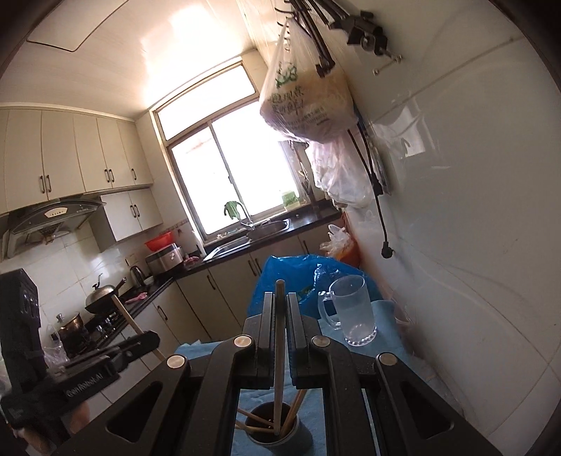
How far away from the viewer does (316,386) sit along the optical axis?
0.218 feet

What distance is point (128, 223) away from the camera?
63.00 inches

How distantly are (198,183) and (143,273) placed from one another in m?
1.099

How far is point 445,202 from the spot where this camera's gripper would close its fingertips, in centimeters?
30.6

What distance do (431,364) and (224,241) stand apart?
1.952 m

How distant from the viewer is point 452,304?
0.960 ft

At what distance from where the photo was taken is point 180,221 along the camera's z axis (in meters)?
2.106

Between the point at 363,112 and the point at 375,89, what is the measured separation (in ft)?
0.348

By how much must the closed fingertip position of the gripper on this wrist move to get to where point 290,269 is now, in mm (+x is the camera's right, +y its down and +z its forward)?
(55, 69, 716)

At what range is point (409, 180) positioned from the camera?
0.349 metres

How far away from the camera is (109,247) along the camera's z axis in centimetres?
158.3

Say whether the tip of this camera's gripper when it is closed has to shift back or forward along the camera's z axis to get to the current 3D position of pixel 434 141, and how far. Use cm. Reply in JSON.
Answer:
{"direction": "forward", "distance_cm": 8.9}

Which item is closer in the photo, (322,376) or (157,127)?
(322,376)

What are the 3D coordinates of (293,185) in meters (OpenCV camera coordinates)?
(0.163, -0.550, 1.999)

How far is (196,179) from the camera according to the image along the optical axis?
2.089m

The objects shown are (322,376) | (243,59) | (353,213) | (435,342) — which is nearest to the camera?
(322,376)

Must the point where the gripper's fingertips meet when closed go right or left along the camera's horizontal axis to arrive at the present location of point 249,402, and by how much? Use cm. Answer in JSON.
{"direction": "left", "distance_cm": 5.9}

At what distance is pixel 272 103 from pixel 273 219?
153.8 cm

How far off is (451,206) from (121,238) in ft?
6.545

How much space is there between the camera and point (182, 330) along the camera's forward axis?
60.05 inches

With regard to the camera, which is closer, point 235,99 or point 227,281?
point 227,281

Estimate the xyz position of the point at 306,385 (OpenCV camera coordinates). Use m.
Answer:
(0.011, 0.053, 0.067)

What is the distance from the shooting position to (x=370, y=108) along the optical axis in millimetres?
358

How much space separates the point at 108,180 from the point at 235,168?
48.34 inches

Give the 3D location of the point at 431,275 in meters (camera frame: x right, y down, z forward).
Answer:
(0.333, 0.069, 0.370)

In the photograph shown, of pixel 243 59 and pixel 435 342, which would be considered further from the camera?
pixel 243 59

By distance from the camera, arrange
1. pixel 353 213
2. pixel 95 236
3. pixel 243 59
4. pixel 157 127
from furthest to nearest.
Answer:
pixel 157 127 → pixel 243 59 → pixel 95 236 → pixel 353 213
